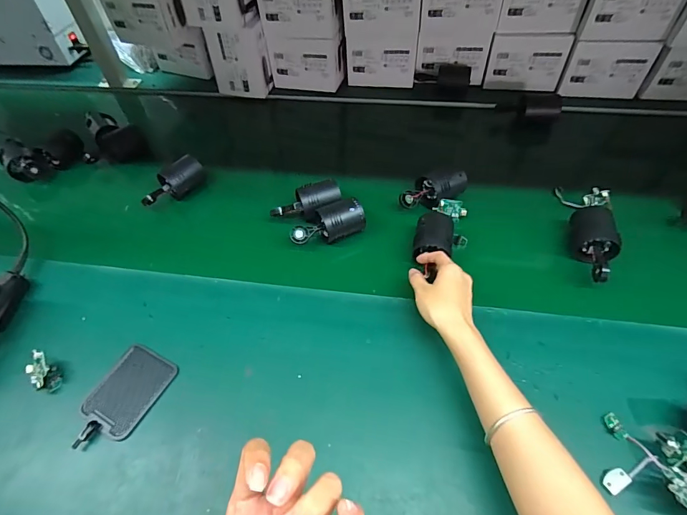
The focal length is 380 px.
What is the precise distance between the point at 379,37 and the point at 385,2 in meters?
0.07

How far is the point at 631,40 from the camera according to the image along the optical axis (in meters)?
0.75

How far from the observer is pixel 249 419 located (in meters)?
0.45

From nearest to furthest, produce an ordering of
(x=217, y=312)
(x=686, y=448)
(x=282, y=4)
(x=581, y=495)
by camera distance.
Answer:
(x=581, y=495), (x=686, y=448), (x=217, y=312), (x=282, y=4)

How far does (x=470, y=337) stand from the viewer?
41.1 centimetres

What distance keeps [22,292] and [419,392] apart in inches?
22.49

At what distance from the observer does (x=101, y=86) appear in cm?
92.3

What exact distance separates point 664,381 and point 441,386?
0.26 meters

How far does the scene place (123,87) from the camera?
94.2 centimetres

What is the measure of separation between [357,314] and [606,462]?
0.30 metres

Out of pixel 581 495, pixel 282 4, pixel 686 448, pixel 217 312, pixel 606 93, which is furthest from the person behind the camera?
pixel 606 93

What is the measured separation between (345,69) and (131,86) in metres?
0.54

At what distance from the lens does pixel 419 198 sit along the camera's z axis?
0.63m

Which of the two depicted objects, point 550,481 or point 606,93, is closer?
point 550,481

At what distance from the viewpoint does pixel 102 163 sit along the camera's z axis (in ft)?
2.57

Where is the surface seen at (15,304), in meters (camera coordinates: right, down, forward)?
(-0.469, 0.068, 0.527)

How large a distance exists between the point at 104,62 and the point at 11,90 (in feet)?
1.77

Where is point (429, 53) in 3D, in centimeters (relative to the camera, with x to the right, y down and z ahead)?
(19.1, -45.7, 84.5)

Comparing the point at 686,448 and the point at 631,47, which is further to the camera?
the point at 631,47

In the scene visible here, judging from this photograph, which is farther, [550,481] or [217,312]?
[217,312]

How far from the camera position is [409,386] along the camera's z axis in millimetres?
455

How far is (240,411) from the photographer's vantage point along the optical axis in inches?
17.79

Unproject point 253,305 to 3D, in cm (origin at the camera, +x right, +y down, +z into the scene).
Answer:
(-12.7, 6.8, 53.1)
